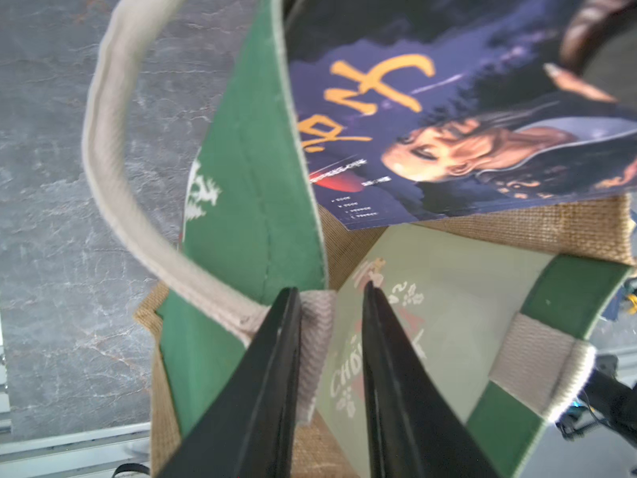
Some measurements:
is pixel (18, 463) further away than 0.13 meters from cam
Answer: yep
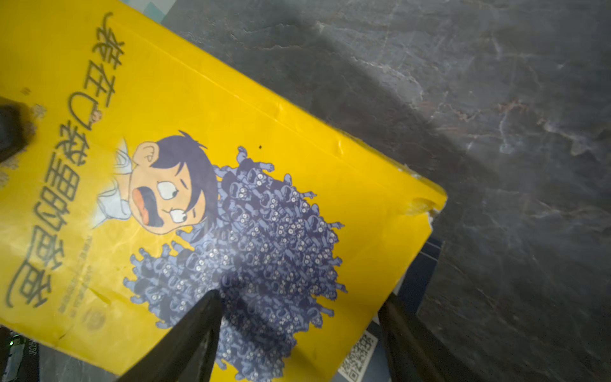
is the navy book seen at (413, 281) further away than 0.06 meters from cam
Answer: yep
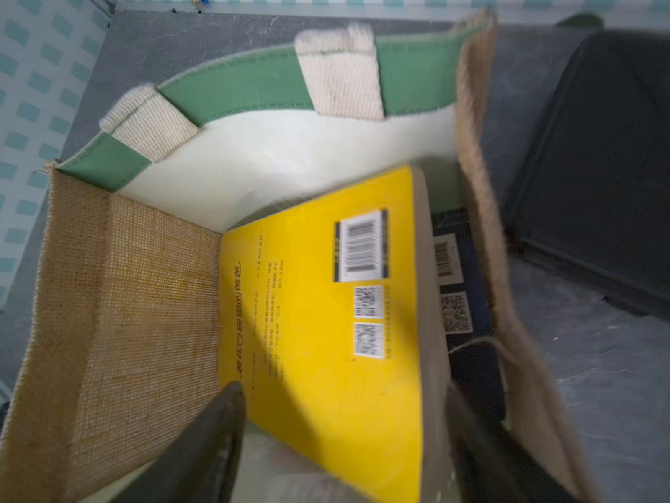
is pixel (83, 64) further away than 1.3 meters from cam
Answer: nope
